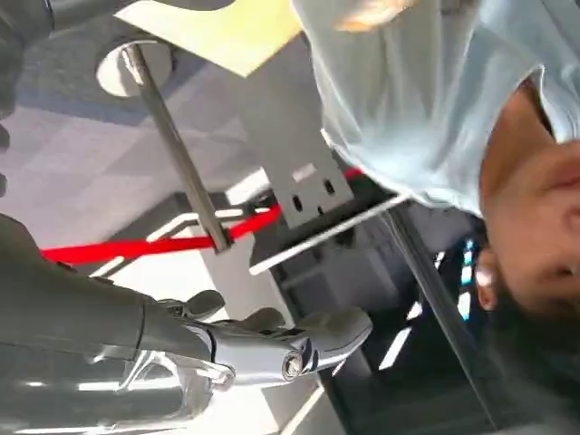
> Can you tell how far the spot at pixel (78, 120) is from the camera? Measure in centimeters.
164.5 centimeters
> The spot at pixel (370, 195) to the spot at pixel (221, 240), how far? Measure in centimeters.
59.7 centimeters
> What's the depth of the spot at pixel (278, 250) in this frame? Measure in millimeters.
1077 millimeters
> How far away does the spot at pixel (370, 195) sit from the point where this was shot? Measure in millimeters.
1062 millimeters
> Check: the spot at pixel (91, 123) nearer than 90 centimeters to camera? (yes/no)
no
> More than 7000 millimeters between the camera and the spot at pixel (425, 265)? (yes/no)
no
